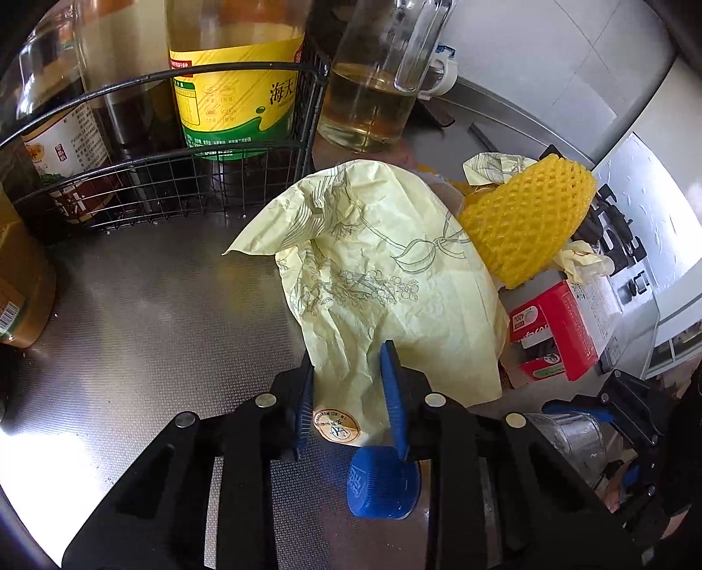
Is pixel (274, 437) more in the foreground than pixel (570, 349)?
=> Yes.
More than 4 inches between the camera and pixel (200, 189)?
=> Yes.
What's the spatial distance between pixel (185, 264) and pixel (557, 225)? Reply in plain English.
=> As the crow flies, pixel (185, 264) to pixel (557, 225) is 7.7 inches.
How far from the camera would you say pixel (557, 225) is? Reply in plain English.
=> Pixel (557, 225) lies at roughly 4.0 inches from the camera.
How far away does pixel (338, 276) sit from the point where this was shot? Reply in plain English.
=> The distance between the camera and pixel (338, 276) comes out to 5.0 inches.
Compute the depth difference, pixel (452, 165) minus pixel (185, 264). Reply in plain English.
=> Relative to pixel (185, 264), pixel (452, 165) is further back by 4.9 inches.
